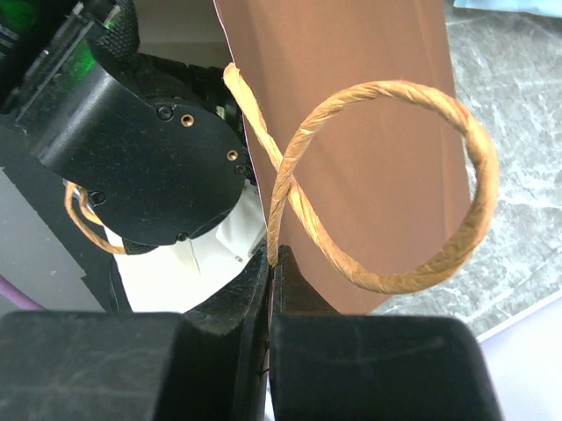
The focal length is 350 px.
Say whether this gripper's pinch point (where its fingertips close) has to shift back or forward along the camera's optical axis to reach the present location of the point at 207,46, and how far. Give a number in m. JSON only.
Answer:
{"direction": "forward", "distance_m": 0.214}

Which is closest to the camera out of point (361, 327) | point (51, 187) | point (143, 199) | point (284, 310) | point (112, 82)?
point (361, 327)

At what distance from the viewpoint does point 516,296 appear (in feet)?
1.569

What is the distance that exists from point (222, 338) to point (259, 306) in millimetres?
42

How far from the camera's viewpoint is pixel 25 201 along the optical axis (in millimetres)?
384

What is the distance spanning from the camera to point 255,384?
6.7 centimetres

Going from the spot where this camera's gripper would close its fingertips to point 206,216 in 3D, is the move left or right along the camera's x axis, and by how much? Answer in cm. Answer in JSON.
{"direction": "left", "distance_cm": 2.8}

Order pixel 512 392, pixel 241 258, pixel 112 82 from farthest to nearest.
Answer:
pixel 512 392, pixel 241 258, pixel 112 82

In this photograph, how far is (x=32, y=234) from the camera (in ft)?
1.287

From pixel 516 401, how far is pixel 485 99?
1.462 ft

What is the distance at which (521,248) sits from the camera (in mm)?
463

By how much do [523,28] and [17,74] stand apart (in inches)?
19.53

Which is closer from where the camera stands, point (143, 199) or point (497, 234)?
point (143, 199)

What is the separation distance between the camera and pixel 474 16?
394 mm

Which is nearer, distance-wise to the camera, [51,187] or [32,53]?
[32,53]

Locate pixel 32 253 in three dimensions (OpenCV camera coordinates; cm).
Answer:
(-29.6, 5.3, 39.7)

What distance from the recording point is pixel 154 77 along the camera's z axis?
0.141 metres

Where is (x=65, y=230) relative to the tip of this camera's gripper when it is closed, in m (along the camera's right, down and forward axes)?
(-0.251, 0.006, 0.245)

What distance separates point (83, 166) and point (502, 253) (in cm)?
50.6

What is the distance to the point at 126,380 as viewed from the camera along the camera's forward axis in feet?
0.098

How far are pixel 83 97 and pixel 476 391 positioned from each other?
0.399 feet

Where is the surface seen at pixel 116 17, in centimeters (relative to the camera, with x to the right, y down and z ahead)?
(-6.8, -7.7, 13.6)

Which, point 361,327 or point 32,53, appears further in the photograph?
point 32,53

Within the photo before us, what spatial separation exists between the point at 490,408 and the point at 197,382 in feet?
0.100

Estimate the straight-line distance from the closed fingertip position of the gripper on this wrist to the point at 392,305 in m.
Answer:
0.362

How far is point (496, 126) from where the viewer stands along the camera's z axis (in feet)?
1.392

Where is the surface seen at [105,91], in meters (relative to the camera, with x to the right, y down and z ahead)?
(-0.056, -0.036, 0.105)
